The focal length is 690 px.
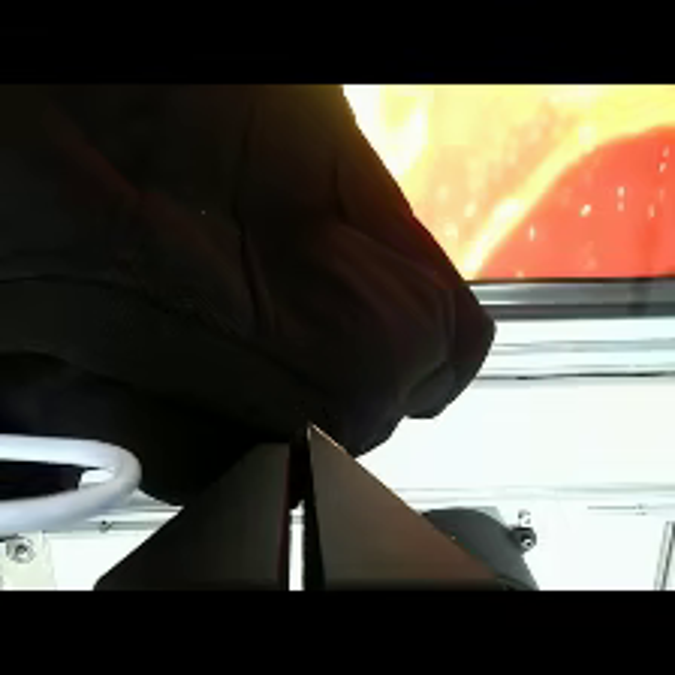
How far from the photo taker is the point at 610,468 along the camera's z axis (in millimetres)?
475

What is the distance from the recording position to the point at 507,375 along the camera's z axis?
451mm

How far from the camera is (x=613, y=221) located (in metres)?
0.415

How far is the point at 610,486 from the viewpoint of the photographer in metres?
0.480

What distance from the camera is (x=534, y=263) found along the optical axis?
1.393ft

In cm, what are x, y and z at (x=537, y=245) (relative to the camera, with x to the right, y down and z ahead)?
(14.9, -7.8, 42.0)

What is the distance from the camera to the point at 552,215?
41.3cm

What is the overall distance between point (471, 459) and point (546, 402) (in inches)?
2.46

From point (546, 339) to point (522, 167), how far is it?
110mm

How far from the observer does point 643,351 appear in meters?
0.446

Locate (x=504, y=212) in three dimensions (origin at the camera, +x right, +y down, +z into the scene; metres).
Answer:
(0.126, -0.096, 0.411)

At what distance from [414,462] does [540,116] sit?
0.229 m

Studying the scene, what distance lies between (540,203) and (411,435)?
0.167m

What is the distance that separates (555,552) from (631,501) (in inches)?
2.48

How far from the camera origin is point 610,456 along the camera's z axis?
472mm

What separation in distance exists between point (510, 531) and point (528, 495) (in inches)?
1.11

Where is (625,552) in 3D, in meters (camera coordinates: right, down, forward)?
(0.239, 0.129, 0.499)

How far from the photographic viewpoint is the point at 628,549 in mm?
498
